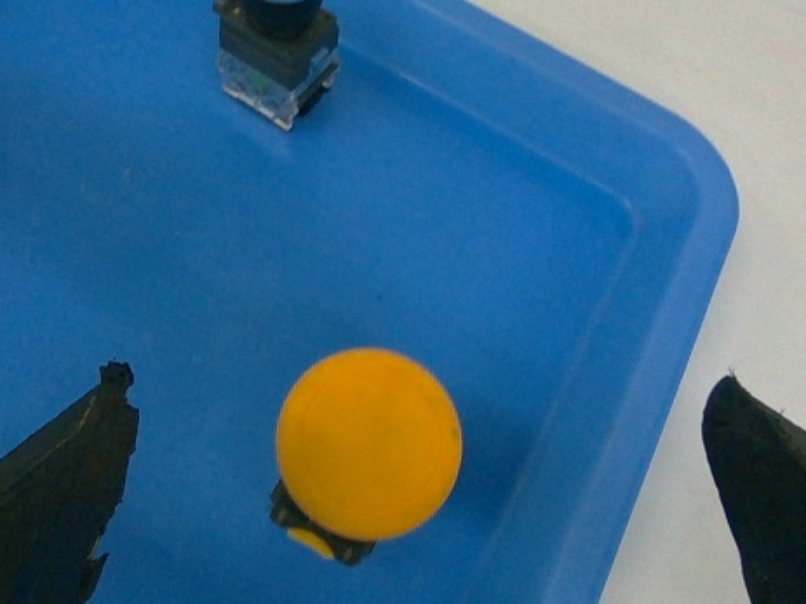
Prompt: the yellow cap near (366, 442), width
Give it in centimetres. Tell me briefly.
Response: Best guess: 3.7 centimetres.

Prompt: I'd like the distance from the camera to the yellow cap near (366, 442). Give it in centimetres. Tell me briefly.
Response: Maybe 13.7 centimetres.

